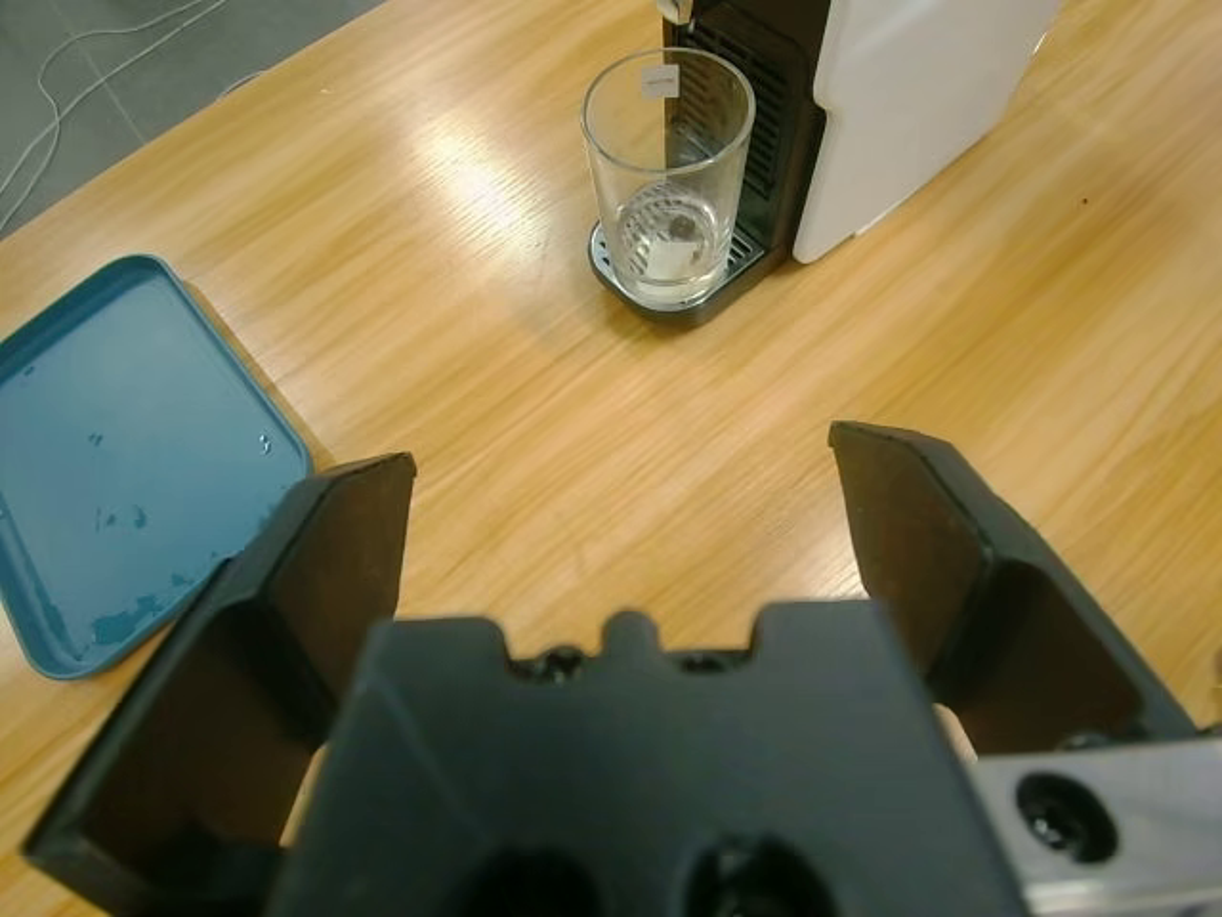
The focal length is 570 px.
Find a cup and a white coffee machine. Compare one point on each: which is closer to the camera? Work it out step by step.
Cup: pixel (669, 113), depth ~ 27.1 cm
White coffee machine: pixel (875, 90), depth ~ 23.8 cm
Depths: 23.8 < 27.1
Answer: white coffee machine
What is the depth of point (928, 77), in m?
0.256
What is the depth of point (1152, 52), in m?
0.376
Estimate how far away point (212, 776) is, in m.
0.066
